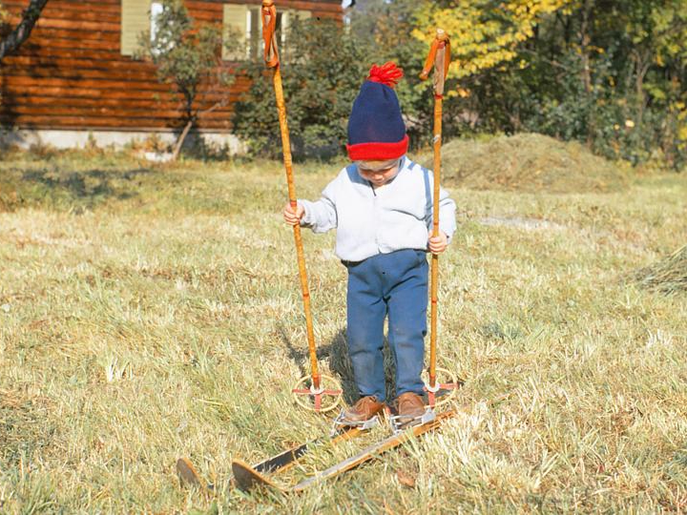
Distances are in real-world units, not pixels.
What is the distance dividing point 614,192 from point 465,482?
1198 centimetres

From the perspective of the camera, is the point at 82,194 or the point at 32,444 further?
the point at 82,194

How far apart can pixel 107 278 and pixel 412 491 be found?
4.34m

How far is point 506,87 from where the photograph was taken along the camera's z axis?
2000 cm

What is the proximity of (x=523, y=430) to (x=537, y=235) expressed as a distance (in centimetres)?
596

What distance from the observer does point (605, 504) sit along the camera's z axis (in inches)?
134

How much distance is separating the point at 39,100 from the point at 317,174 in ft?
22.1

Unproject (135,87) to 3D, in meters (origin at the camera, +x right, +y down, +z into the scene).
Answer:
(-4.45, -3.64, 20.18)

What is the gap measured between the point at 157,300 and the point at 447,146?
10740 millimetres

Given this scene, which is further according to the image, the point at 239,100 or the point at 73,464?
the point at 239,100

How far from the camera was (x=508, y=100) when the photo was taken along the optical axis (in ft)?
66.3

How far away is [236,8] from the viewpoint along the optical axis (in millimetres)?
20707

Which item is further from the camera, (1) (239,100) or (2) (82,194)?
(1) (239,100)

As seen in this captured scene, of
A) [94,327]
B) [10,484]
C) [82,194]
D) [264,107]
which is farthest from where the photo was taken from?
[264,107]

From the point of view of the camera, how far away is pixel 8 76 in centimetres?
1945

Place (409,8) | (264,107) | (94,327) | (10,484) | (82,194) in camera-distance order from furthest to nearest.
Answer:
(409,8)
(264,107)
(82,194)
(94,327)
(10,484)

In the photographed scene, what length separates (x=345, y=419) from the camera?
165 inches

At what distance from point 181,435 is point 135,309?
227 cm

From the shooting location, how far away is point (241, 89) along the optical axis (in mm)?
20641

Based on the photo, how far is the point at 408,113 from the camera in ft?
66.0

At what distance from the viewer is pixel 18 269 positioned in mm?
7608

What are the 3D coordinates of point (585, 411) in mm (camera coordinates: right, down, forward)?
(1107, 706, 4274)

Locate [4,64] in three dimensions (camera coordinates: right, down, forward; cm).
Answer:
(-693, -395, 1937)
